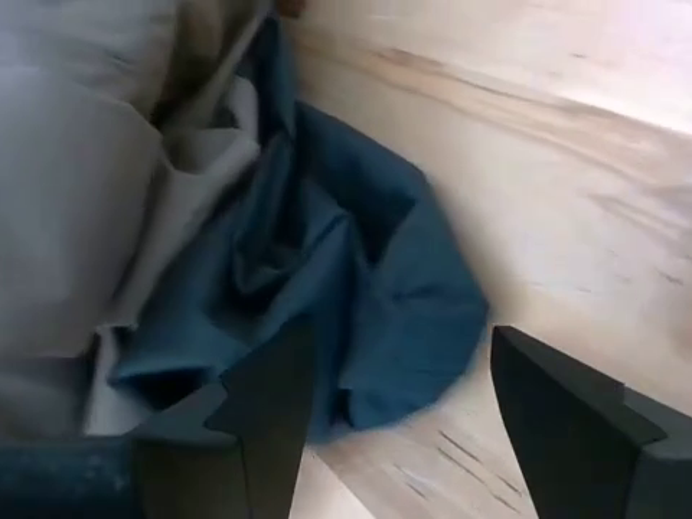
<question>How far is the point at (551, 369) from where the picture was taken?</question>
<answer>7.9 centimeters</answer>
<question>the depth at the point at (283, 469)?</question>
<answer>7.8 centimeters</answer>
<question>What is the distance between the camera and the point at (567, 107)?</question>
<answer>11.8 centimeters</answer>
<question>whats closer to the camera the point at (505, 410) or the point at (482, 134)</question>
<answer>the point at (505, 410)</answer>
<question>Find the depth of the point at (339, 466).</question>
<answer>15.6 centimeters</answer>
